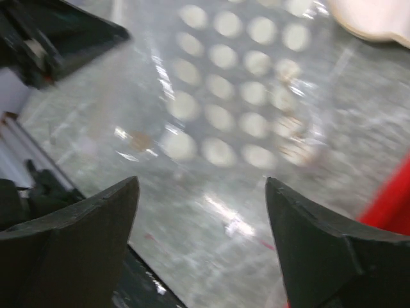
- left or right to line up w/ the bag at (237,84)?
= right
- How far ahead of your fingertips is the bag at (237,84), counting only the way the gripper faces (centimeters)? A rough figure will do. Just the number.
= 21
